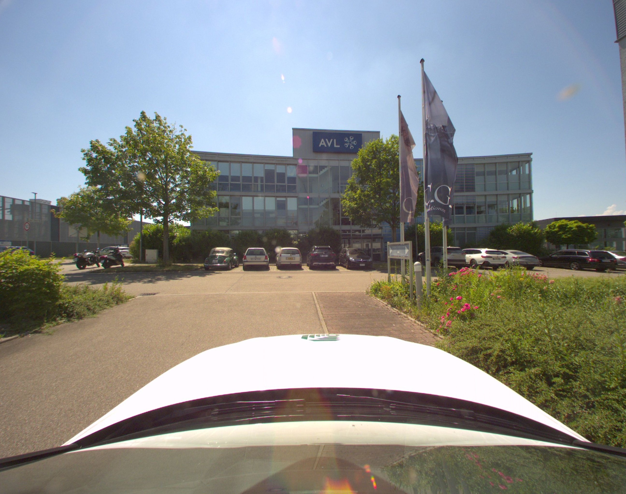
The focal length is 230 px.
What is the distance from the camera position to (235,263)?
17286 millimetres

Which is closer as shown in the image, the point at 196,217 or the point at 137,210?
the point at 137,210

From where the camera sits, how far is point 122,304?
20.7 feet

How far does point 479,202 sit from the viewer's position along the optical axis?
95.5ft

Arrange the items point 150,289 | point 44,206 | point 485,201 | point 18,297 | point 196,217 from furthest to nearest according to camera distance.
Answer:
point 44,206, point 485,201, point 196,217, point 150,289, point 18,297

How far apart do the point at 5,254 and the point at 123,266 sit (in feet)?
44.2

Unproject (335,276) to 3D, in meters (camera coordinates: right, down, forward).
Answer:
(0.99, 1.66, 12.90)

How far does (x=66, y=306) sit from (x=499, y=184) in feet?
113

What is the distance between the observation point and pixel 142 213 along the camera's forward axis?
14.2 m

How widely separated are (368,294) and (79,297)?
7518 millimetres

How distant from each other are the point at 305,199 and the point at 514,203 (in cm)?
2720

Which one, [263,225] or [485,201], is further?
[485,201]

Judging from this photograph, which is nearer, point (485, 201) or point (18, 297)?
point (18, 297)

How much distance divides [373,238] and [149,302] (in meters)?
26.8

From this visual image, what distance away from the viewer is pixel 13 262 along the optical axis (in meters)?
4.76

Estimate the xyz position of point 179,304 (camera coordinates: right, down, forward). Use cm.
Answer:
(-371, 155, 631)

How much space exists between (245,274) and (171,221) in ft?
25.0

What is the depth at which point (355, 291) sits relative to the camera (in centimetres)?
831

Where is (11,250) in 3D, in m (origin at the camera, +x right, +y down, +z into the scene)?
(-6.68, 0.11, 5.12)

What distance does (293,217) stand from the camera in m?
25.9

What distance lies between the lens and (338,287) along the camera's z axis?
9374 mm

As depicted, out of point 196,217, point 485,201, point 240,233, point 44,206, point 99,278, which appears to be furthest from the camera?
point 44,206

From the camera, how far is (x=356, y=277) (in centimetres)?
1246
